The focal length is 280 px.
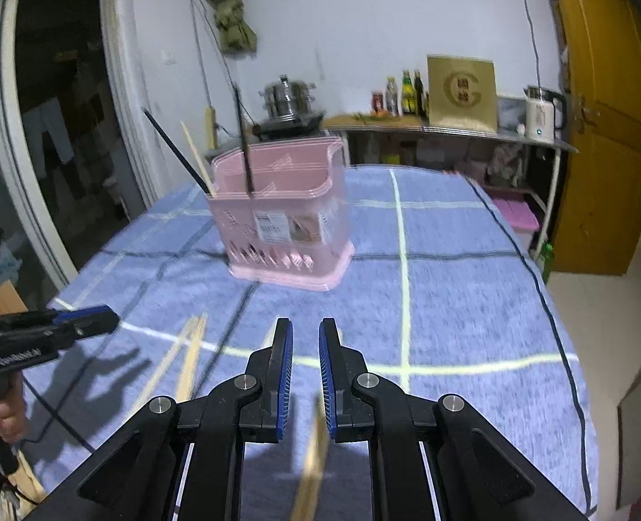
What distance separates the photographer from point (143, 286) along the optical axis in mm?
336

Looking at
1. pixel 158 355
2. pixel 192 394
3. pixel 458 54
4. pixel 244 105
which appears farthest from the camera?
pixel 244 105

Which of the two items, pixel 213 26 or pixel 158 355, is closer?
pixel 158 355

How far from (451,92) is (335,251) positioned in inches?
39.50

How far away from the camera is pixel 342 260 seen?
1.061 feet

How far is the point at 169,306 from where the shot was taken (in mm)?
299

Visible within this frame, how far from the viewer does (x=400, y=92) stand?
127.4 cm

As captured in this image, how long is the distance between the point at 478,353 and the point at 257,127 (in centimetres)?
132.2

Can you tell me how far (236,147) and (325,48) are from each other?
0.79 m

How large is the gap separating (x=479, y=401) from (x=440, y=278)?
5.73 inches

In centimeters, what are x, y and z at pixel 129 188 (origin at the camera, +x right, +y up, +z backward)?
(-135.7, 51.5, -159.4)

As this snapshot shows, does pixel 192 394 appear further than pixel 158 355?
No

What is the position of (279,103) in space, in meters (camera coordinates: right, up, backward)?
(-0.197, 0.787, -1.222)

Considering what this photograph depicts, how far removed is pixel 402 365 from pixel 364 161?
139.0 centimetres

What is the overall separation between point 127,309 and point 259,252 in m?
0.20

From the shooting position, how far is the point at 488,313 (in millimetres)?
229

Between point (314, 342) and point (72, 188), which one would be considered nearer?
point (314, 342)

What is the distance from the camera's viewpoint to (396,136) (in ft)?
4.37

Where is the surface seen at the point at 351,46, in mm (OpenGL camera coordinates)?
(194, 1187, -1204)

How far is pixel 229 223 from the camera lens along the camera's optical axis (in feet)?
0.97

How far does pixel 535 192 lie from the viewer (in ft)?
3.71

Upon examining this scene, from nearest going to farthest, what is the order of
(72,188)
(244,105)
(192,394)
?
(192,394) < (244,105) < (72,188)

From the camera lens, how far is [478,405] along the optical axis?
163 millimetres
